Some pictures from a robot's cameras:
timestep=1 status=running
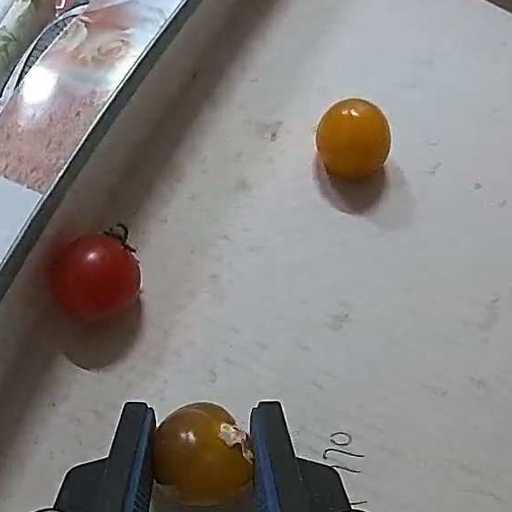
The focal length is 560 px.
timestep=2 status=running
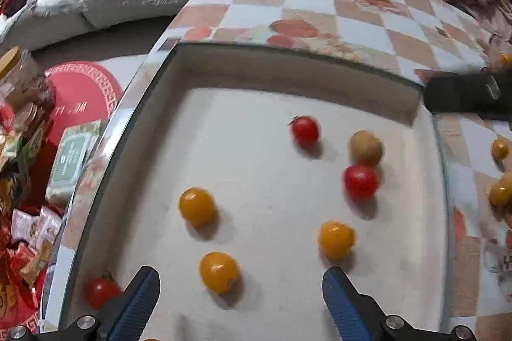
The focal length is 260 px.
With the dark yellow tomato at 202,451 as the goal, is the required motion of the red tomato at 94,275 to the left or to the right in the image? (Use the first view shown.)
Right

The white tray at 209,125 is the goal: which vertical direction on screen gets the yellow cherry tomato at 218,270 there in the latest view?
Up

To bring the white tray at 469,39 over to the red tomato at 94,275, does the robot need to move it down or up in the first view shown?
Down

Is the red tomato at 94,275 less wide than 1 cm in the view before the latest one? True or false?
False

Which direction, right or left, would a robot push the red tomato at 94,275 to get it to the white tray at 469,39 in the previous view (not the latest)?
Right

